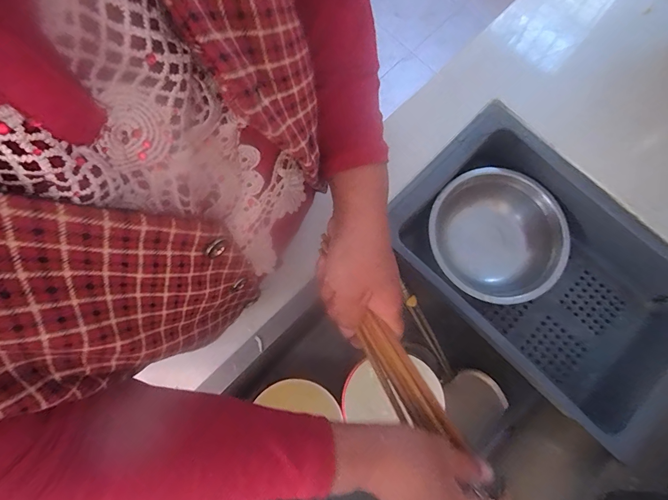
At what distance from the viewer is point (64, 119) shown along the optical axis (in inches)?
5.16

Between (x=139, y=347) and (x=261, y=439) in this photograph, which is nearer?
(x=139, y=347)

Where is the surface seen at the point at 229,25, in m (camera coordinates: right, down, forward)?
(-0.048, -0.103, 0.169)

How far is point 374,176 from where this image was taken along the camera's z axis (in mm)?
296

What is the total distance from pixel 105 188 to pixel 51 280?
48mm

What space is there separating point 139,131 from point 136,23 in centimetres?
4.8

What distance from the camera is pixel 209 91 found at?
0.203 m

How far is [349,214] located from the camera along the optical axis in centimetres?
29.9

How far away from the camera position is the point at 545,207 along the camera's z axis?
51.4cm

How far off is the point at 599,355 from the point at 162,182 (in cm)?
57.6

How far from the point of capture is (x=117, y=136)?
6.54 inches

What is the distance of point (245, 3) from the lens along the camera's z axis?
0.552ft

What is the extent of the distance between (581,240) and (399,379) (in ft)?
1.267

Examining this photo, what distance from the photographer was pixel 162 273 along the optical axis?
0.711 feet

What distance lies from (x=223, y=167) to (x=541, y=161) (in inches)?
17.46

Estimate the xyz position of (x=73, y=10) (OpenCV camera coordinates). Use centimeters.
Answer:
(-9.2, -8.5, 13.1)

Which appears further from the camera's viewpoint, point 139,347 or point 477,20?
point 477,20

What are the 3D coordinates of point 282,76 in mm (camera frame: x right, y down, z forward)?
(-29, -99, 212)

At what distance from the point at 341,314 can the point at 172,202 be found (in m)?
0.174

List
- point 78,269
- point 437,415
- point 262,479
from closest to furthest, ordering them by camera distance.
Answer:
point 78,269 < point 262,479 < point 437,415

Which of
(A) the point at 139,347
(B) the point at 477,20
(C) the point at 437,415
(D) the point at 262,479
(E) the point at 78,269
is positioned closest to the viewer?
(E) the point at 78,269

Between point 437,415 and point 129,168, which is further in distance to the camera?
point 437,415

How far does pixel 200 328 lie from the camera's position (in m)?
0.299
